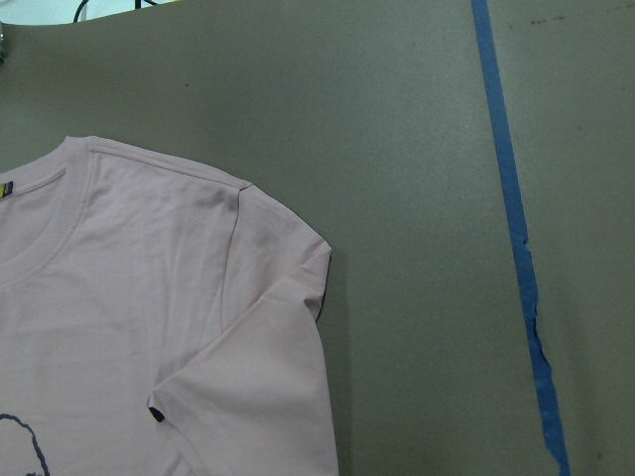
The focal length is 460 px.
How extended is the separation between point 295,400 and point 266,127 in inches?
7.25

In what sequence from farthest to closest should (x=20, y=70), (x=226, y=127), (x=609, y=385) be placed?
(x=20, y=70) → (x=226, y=127) → (x=609, y=385)

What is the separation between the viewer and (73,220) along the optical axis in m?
0.334

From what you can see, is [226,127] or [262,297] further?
[226,127]

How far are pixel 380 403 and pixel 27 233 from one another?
0.281 meters

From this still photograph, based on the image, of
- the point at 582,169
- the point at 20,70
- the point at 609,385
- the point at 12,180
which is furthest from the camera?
the point at 20,70

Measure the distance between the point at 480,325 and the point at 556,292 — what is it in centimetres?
4.7

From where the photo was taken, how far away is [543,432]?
25.0 centimetres

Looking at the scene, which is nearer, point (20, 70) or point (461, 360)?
point (461, 360)

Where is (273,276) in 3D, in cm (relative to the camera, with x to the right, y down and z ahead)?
(-3.0, 2.6, 29.8)

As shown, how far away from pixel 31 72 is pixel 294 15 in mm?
224

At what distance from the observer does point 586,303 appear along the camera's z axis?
0.855ft

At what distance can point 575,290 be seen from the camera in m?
0.263

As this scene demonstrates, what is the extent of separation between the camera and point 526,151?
28.8 cm

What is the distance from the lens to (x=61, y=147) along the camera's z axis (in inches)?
13.88

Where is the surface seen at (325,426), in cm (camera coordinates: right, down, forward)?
(0.4, 11.0, 26.5)

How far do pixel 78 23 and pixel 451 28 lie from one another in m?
0.301

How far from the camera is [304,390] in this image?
27.1 cm

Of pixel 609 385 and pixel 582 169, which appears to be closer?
pixel 609 385

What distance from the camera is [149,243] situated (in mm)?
319

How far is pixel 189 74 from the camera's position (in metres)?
0.349

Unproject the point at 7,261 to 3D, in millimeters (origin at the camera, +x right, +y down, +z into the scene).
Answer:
(-230, 18, 337)

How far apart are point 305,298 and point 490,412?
4.87 inches
